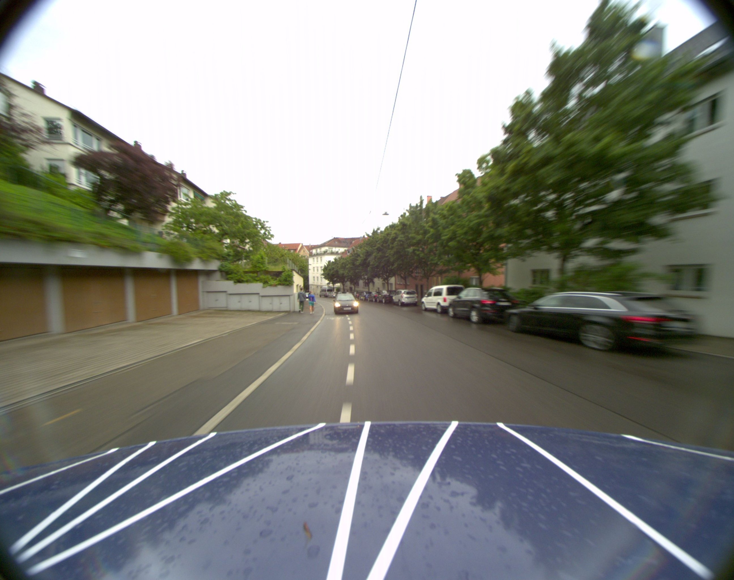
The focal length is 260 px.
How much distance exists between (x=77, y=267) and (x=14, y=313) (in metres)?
1.82

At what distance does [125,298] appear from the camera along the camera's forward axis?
10.9m

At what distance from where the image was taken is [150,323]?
1196cm

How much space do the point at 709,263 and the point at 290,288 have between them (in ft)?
64.9

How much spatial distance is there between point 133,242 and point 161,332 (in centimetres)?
487

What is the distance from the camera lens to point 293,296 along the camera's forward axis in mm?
19029

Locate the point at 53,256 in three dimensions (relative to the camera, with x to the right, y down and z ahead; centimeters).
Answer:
(-913, -106, 746)

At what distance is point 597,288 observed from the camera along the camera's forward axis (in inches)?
326

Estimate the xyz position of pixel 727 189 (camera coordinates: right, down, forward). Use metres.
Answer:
(11.64, -3.36, 8.37)

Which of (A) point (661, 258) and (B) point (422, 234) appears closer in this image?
(A) point (661, 258)

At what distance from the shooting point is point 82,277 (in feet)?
29.9

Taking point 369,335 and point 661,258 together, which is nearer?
point 369,335

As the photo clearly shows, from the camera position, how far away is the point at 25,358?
242 inches

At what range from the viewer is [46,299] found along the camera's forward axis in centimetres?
797

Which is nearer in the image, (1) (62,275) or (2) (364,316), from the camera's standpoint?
(1) (62,275)

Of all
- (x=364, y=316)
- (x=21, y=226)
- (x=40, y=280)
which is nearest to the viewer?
(x=21, y=226)

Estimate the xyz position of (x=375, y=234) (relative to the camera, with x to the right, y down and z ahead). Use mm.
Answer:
(1032, -8614, 38432)

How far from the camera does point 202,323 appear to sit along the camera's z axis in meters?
12.6

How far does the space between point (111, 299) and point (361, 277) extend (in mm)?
44898

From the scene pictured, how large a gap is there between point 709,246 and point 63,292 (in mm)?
21725

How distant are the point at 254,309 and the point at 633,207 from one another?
19.4 m

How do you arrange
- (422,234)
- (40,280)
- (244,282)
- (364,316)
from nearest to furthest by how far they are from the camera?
(40,280) < (364,316) < (244,282) < (422,234)

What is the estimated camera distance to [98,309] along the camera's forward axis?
9.72 meters
